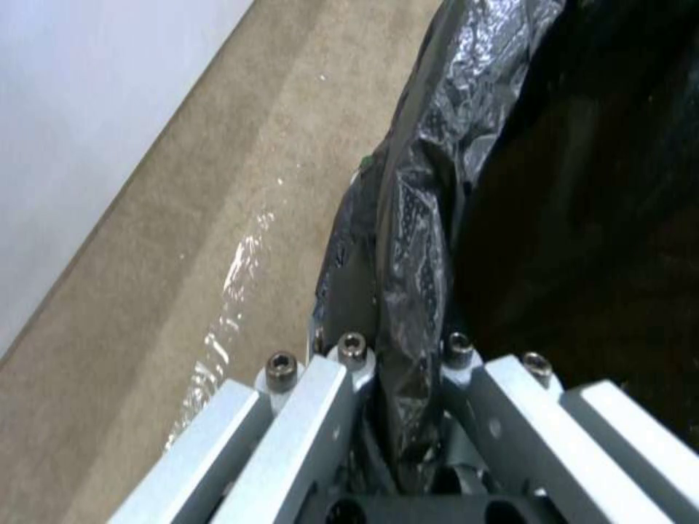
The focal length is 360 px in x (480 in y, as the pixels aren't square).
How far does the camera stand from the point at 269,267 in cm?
57.0

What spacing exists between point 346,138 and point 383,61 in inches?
9.58

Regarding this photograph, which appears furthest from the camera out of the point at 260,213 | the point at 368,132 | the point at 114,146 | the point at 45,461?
the point at 368,132

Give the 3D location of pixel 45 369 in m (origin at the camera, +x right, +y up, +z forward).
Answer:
(-0.377, -0.101, 0.437)

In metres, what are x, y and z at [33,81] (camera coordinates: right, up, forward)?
(-0.322, 0.138, 0.360)

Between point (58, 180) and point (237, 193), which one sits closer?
point (58, 180)

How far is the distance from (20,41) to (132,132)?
0.638 feet

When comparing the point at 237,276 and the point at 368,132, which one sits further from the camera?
the point at 368,132

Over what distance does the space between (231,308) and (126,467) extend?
0.634ft

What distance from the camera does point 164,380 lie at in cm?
46.8

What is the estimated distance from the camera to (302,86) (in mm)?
758

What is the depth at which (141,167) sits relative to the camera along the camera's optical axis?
1.886 feet

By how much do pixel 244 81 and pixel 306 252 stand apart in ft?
1.06

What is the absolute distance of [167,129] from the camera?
616 millimetres

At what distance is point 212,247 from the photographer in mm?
558

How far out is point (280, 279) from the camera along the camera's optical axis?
0.57 metres

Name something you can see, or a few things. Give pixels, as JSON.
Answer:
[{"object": "trash bin", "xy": [426, 183]}]

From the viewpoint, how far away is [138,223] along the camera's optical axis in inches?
21.30
